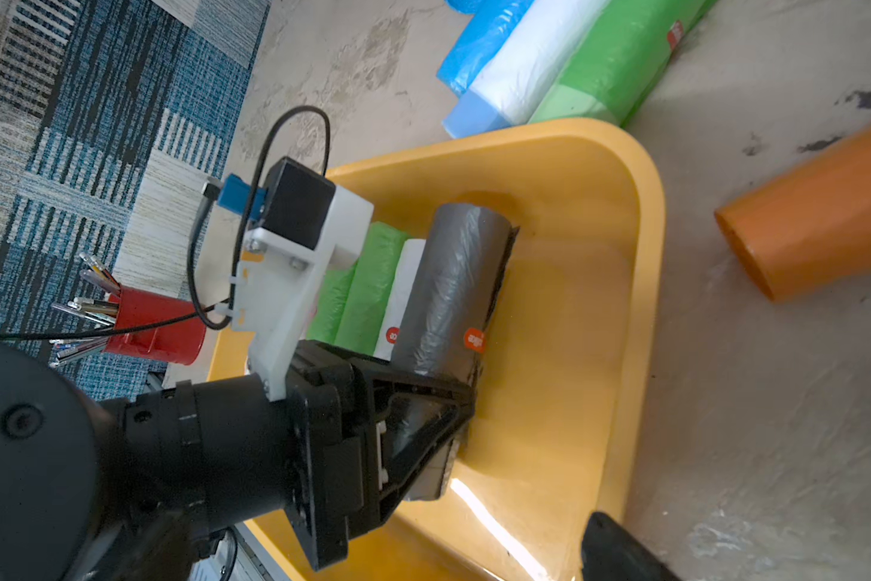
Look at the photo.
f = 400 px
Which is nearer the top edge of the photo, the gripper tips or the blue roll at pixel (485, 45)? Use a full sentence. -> The blue roll at pixel (485, 45) is nearer the top of the photo than the gripper tips.
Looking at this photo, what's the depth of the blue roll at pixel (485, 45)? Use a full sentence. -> The estimated depth of the blue roll at pixel (485, 45) from the camera is 27.6 cm.
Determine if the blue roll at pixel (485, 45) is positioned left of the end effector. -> no
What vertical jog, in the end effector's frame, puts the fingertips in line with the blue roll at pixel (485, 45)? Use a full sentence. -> In the tool frame, the up-or-down offset from the tool line to the blue roll at pixel (485, 45) is 11.4 cm up.
